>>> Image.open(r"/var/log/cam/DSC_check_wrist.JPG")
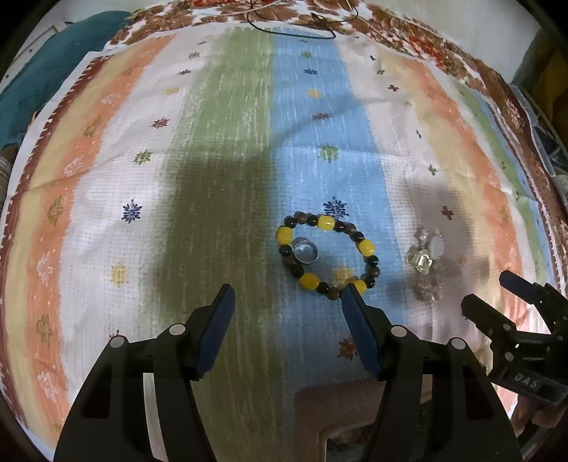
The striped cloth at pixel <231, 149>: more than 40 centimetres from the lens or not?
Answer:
nope
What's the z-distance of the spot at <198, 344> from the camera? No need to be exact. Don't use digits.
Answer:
seven centimetres
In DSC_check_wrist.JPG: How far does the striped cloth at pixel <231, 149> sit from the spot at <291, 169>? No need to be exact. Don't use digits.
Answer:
six centimetres
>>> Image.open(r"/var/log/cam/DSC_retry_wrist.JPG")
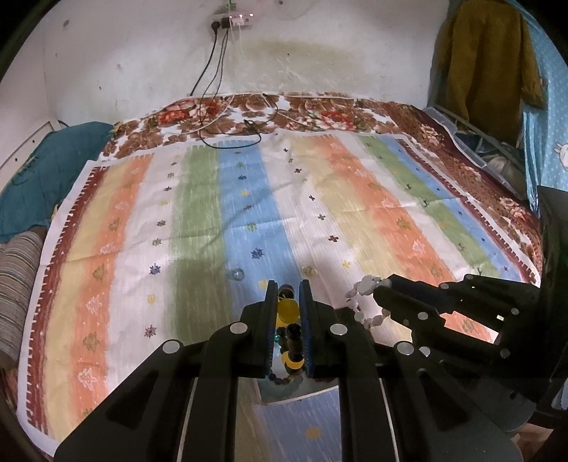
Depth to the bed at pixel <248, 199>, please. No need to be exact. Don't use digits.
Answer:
forty-six centimetres
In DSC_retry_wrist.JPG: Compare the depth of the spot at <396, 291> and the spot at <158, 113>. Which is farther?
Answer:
the spot at <158, 113>
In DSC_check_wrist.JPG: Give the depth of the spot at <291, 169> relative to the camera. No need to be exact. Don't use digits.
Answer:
nineteen centimetres
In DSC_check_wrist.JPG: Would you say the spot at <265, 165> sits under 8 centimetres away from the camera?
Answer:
nope
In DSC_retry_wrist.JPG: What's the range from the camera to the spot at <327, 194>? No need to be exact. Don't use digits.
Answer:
forty-eight centimetres
